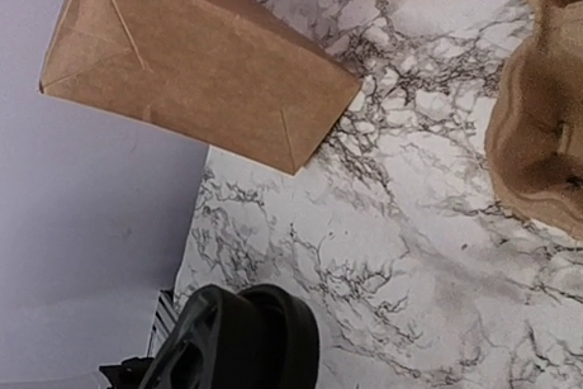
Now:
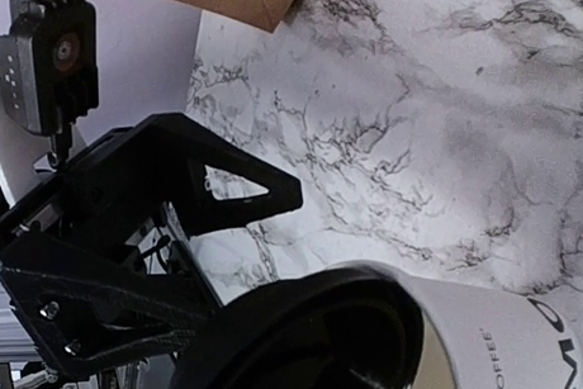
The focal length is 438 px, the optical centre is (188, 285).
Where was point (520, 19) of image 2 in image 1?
[498, 213]
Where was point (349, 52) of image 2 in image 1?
[361, 208]
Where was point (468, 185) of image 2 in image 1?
[449, 329]
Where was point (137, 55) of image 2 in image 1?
[151, 160]
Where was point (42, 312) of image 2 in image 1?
moved
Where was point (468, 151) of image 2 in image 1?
[451, 304]
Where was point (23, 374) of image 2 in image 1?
out of view
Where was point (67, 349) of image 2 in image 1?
moved
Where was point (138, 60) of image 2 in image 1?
[152, 165]
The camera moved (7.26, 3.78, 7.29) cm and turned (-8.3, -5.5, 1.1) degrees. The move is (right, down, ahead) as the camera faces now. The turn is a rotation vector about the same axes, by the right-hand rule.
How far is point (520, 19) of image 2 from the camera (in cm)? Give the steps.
In image 1: (498, 213)
Lens distortion: too large to triangulate
Depth by eye ≈ 13.3 cm
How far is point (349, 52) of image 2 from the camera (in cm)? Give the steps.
In image 1: (361, 208)
Lens distortion: too large to triangulate
Depth by eye ≈ 25.5 cm
